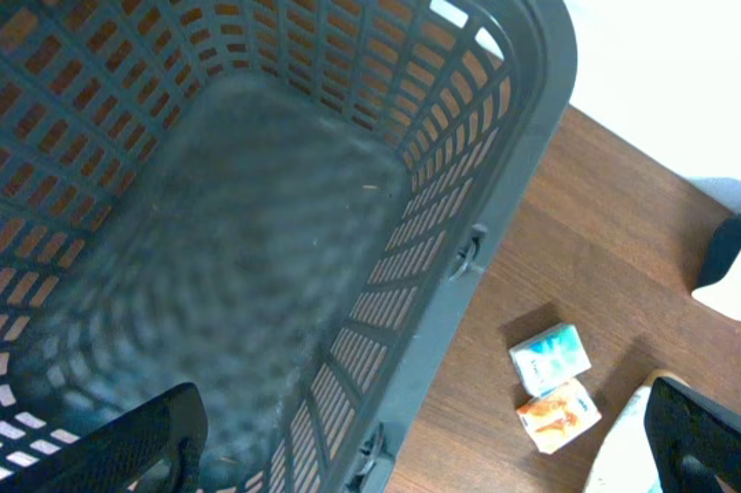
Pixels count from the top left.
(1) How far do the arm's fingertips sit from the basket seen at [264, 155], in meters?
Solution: 0.40 meters.
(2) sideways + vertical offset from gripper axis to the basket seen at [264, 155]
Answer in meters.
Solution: Left 0.16 meters and down 0.04 meters.
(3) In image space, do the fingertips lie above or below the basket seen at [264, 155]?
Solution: Below.
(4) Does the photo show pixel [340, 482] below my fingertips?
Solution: Yes.
